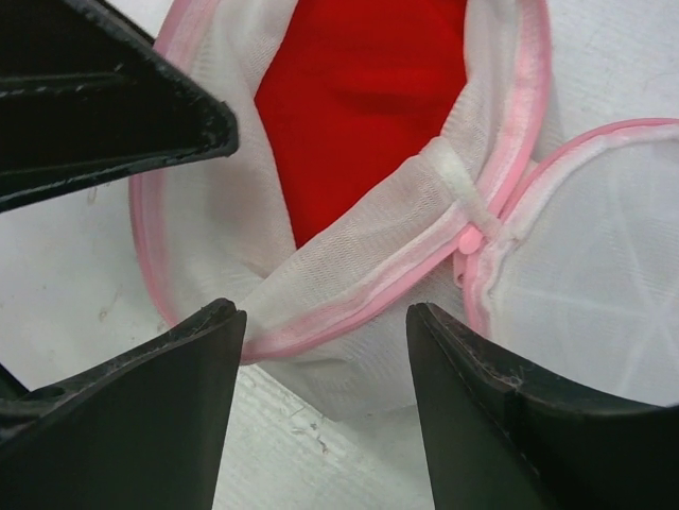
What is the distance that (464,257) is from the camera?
0.177 meters

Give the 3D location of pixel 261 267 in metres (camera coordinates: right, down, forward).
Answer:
(-0.029, 0.005, 0.172)

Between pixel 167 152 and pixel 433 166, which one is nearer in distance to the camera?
pixel 167 152

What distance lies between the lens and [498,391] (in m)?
0.077

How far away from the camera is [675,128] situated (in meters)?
0.181

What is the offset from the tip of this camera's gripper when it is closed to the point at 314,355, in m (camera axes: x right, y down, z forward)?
(-0.003, 0.016, 0.006)

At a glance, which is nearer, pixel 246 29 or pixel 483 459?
pixel 483 459

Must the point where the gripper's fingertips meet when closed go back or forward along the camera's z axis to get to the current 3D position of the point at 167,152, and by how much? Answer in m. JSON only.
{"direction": "back", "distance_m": 0.022}

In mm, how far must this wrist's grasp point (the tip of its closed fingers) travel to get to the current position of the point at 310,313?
9

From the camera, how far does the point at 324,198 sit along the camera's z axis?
0.184 meters

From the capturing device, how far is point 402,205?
0.564 ft

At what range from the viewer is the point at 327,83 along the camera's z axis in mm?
185

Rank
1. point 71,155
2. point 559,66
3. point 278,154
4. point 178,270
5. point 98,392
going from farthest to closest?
point 559,66 > point 278,154 > point 178,270 > point 71,155 > point 98,392

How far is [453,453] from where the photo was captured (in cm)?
9.8

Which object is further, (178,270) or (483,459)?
(178,270)

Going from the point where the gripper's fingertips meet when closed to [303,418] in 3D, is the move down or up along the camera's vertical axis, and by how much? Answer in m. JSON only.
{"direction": "down", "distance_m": 0.061}

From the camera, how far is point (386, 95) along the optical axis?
0.188m

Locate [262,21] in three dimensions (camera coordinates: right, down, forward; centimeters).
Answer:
(-2.9, -8.8, 17.2)

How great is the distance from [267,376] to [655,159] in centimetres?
21.1

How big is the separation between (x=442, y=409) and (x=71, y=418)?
0.259ft

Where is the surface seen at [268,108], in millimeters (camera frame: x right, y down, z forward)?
(-28, -57, 179)

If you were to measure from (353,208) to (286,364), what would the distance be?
0.062m

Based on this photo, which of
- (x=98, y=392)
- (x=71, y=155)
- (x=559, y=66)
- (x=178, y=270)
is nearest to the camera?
(x=98, y=392)

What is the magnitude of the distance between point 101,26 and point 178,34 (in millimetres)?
62

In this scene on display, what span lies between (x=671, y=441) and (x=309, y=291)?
127mm

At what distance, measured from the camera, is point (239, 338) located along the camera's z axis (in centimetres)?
14.5

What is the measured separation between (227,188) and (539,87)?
0.122 metres
